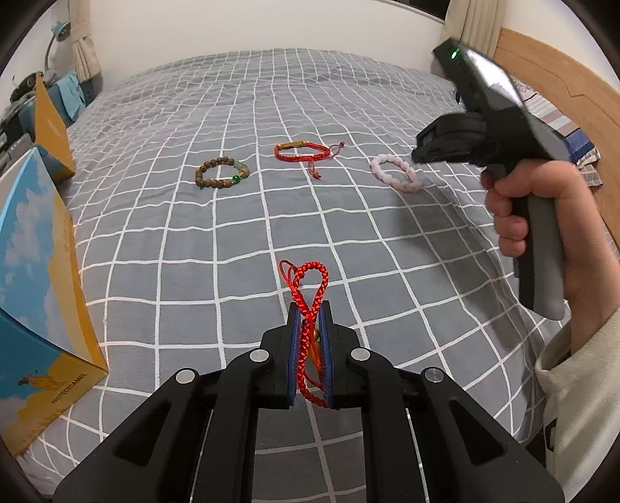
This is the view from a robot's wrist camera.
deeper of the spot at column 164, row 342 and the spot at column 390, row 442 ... The spot at column 164, row 342.
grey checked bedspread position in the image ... column 174, row 240
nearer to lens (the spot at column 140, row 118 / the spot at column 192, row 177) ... The spot at column 192, row 177.
